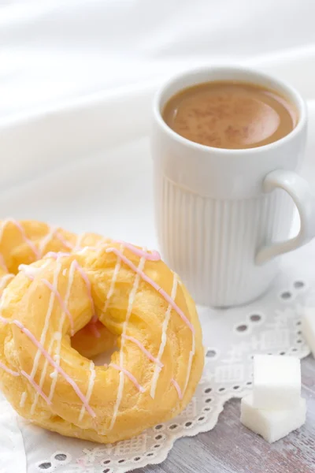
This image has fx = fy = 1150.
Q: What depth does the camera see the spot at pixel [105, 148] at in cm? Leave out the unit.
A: 66.6
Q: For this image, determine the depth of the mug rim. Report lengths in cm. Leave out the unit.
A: 57.6
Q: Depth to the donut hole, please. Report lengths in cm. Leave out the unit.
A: 54.2
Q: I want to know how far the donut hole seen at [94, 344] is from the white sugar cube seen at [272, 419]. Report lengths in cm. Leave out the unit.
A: 9.1
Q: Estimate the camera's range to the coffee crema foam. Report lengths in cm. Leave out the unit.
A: 56.1
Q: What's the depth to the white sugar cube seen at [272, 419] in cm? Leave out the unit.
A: 51.7
